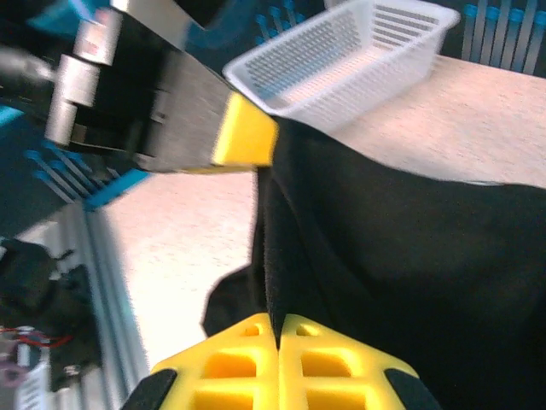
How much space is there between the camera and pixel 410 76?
56.5cm

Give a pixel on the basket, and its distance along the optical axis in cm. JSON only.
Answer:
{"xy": [341, 51], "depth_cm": 71.8}

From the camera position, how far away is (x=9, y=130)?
586mm

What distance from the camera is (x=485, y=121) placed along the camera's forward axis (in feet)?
1.604

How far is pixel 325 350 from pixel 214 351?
23 mm

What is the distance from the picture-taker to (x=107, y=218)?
0.632 metres

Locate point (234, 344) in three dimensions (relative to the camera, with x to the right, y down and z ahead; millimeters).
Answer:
(-9, 30, 72)

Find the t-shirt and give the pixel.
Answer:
(409,256)

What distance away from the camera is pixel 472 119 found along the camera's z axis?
0.501 metres

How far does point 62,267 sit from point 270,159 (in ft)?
1.841

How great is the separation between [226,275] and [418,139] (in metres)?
0.349

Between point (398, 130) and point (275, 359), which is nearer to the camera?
point (275, 359)

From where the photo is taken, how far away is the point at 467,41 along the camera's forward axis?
0.578 meters

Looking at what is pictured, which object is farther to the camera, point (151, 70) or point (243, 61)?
point (243, 61)

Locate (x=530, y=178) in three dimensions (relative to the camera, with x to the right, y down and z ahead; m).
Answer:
(0.314, -0.037, 0.405)

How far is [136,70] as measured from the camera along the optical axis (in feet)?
0.511

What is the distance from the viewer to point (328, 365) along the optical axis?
2.82 inches

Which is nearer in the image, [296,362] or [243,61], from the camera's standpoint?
[296,362]

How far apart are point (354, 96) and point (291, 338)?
1.697 ft
